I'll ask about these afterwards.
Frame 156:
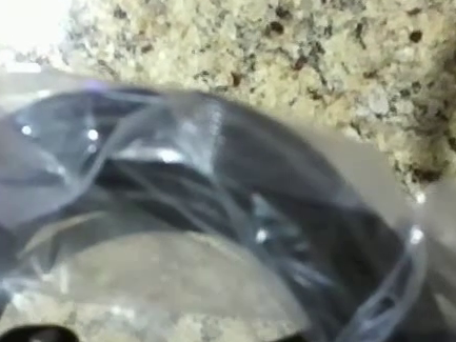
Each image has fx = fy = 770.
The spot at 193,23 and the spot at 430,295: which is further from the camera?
Farther: the spot at 193,23
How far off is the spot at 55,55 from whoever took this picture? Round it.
Roughly 15 inches from the viewpoint.
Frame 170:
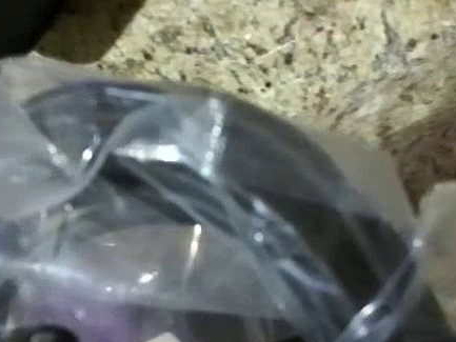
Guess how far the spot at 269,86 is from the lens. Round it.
17 inches from the camera.
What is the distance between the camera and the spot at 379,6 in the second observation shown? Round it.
16 inches or so.
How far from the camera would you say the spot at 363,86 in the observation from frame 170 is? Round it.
It's 17 inches away.
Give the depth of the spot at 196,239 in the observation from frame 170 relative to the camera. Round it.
I'd estimate 6 inches.
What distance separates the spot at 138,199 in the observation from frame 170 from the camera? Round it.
Its depth is about 6 inches.
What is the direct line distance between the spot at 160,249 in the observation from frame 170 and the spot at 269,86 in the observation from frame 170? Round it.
Close to 12 inches.
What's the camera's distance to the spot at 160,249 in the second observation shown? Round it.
Maybe 6 inches.
